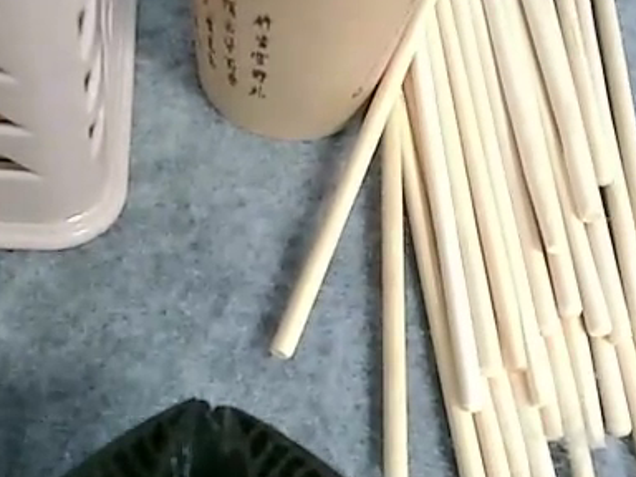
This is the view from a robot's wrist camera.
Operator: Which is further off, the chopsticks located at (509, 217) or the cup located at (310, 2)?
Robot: the chopsticks
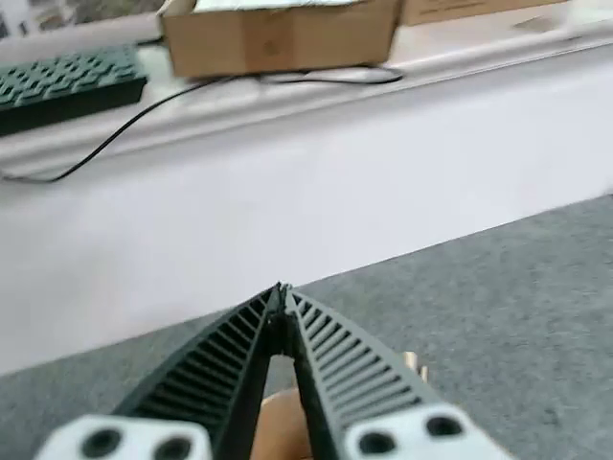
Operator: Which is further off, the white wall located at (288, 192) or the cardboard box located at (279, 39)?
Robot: the white wall
